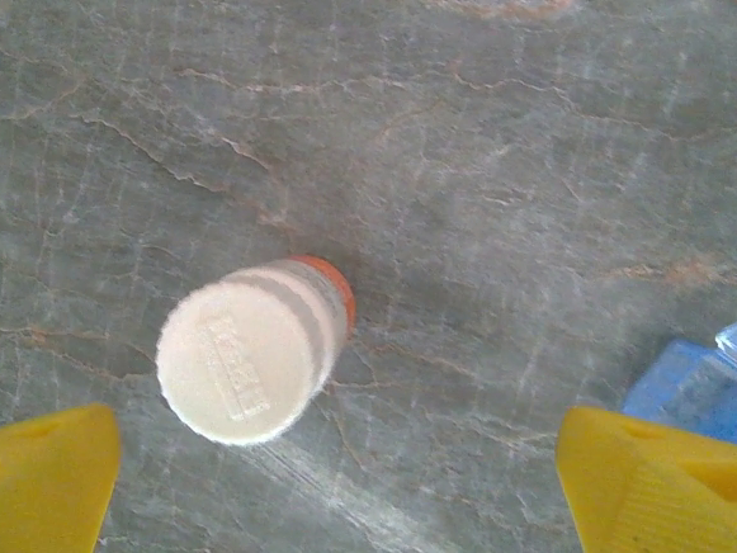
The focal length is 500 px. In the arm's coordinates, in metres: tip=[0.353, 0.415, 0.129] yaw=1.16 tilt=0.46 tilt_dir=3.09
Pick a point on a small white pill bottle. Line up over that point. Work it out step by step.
Small white pill bottle: at (253, 357)
Spot straight below the gripper: (383, 327)
Error right in the picture ≈ -0.025 m
Error up in the picture ≈ 0.008 m (as if seen from straight overhead; perspective puts the point's pixel below the landing spot)
Picture right, in the arm's axes = (cos(yaw), sin(yaw)) = (cos(1.16), sin(1.16)) = (0.399, 0.917)
Picture up, in the arm's axes = (-sin(yaw), cos(yaw)) = (-0.917, 0.399)
Move = error right · picture right + error up · picture up = -0.025 · (0.399, 0.917) + 0.008 · (-0.917, 0.399) = (-0.017, -0.020) m
Goal = tip + move = (0.353, 0.415) + (-0.017, -0.020) = (0.336, 0.395) m
Distance to move = √((-0.017)² + (-0.020)²) = 0.026 m
Lined up to begin with (within 0.02 m)? 0.026 ≥ 0.02, so no
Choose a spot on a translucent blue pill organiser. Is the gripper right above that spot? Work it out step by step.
Translucent blue pill organiser: at (686, 388)
Spot straight below the gripper: (383, 327)
Error right in the picture ≈ 0.106 m
Error up in the picture ≈ -0.016 m
Picture right, in the arm's axes = (cos(yaw), sin(yaw)) = (cos(1.16), sin(1.16)) = (0.399, 0.917)
Picture up, in the arm's axes = (-sin(yaw), cos(yaw)) = (-0.917, 0.399)
Move = error right · picture right + error up · picture up = 0.106 · (0.399, 0.917) + (-0.016) · (-0.917, 0.399) = (0.057, 0.091) m
Goal = tip + move = (0.353, 0.415) + (0.057, 0.091) = (0.410, 0.506) m
Distance to move = √(0.057² + 0.091²) = 0.107 m
Lined up (within 0.02 m)? 0.107 ≥ 0.02, so no
